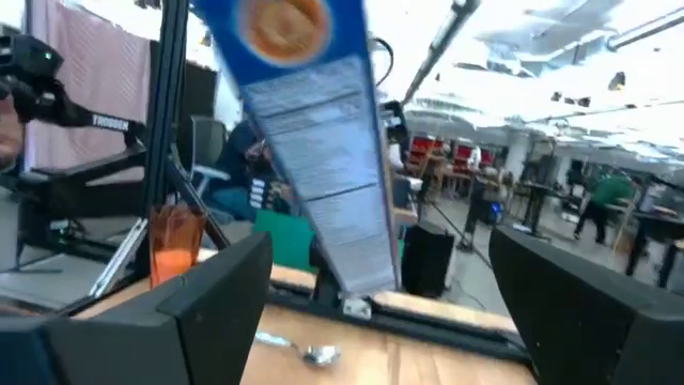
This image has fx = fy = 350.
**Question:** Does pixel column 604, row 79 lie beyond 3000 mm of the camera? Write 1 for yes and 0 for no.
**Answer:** 1

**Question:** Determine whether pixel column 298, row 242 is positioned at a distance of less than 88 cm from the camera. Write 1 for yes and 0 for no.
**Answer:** 0

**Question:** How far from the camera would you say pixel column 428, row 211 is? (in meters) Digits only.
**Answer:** 4.558

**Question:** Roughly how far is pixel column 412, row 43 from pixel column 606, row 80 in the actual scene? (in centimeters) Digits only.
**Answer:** 248.9

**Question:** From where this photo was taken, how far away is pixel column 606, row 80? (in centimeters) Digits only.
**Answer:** 423.5

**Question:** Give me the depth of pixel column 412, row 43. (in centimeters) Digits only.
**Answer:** 394.4

